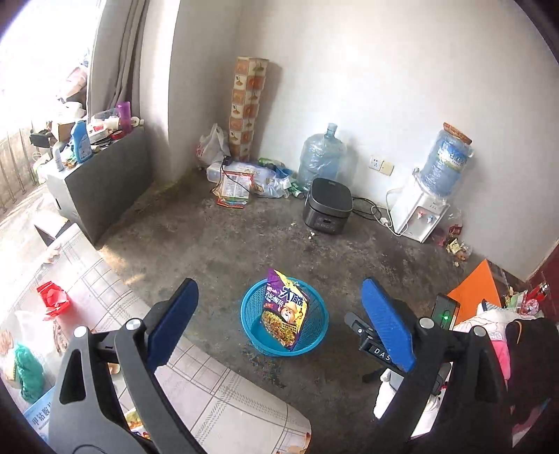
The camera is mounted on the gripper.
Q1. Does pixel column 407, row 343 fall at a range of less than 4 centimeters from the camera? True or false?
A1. false

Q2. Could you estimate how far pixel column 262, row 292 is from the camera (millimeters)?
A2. The depth is 643 millimeters.

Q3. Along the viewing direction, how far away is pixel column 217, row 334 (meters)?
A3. 0.671 meters, roughly.

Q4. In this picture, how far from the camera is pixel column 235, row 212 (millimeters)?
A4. About 1167 millimeters.

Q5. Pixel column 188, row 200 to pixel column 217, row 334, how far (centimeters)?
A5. It's about 78.8 centimeters.

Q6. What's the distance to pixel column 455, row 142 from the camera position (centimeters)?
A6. 85.8 centimeters, roughly.

